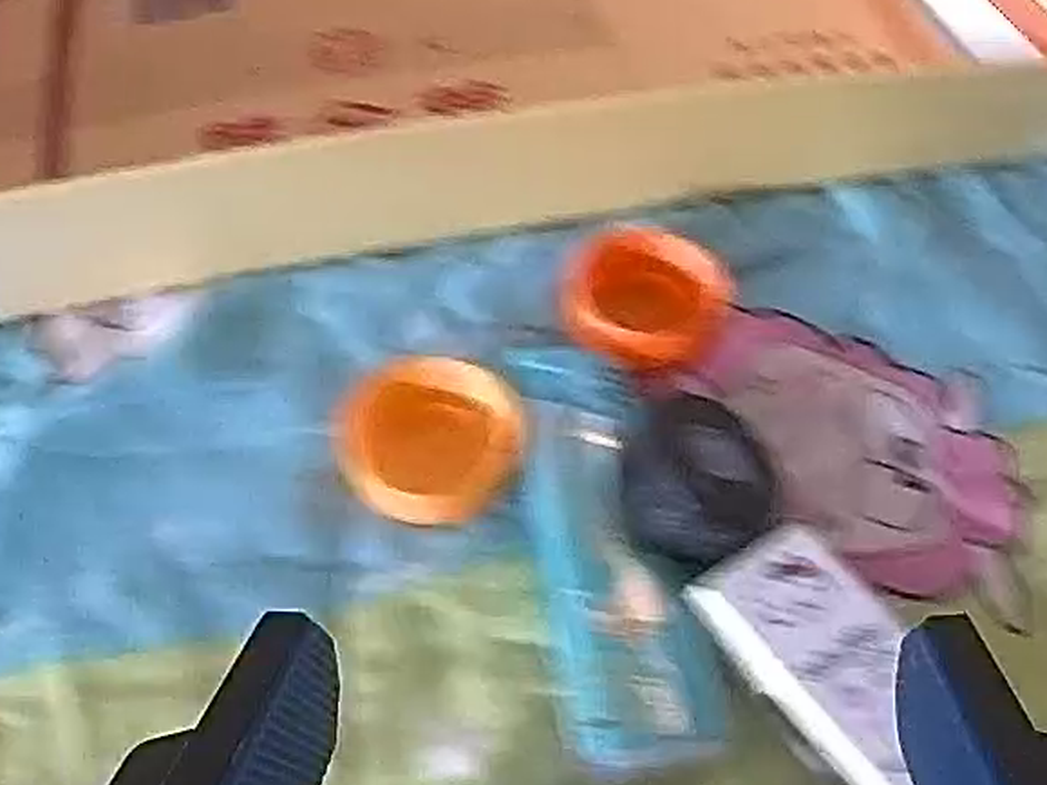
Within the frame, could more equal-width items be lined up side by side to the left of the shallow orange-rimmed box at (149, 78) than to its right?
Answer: no
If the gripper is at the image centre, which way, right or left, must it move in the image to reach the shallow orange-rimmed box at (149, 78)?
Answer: left
